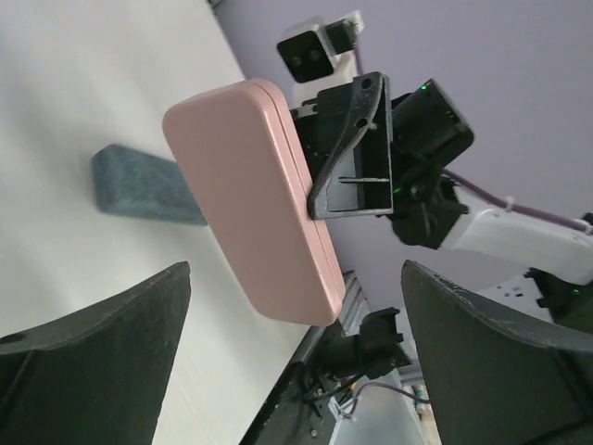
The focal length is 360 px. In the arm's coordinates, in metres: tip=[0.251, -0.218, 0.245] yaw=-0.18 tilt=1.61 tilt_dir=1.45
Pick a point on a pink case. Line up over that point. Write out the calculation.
Pink case: at (232, 136)
Spot straight below the gripper: (13, 387)
Gap right in the image ≈ -0.031 m, ignoring height (the point only appears right of the landing spot because of the viewpoint)
Gap up in the image ≈ 0.073 m
Image right, in the arm's axes = (cos(yaw), sin(yaw)) = (cos(-0.18), sin(-0.18)) = (0.984, -0.179)
Image up, in the arm's axes = (-sin(yaw), cos(yaw)) = (0.179, 0.984)
Move = gap right · image right + gap up · image up = -0.031 · (0.984, -0.179) + 0.073 · (0.179, 0.984) = (-0.017, 0.077) m
New position = tip + move = (0.251, -0.218) + (-0.017, 0.077) = (0.234, -0.141) m
Distance to move = √((-0.017)² + 0.077²) = 0.079 m
Lined up before the move (within 0.02 m)? 0.079 ≥ 0.02, so no
